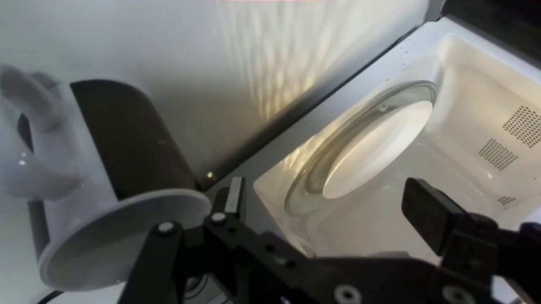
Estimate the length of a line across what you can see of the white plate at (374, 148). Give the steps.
Real span ≈ 18.0 cm
Edge pixels: (322, 193), (429, 101)
Span in the image = √((429 - 322)² + (193 - 101)²) = 141 px
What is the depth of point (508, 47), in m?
0.284
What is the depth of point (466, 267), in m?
0.082
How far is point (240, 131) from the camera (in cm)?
30.7
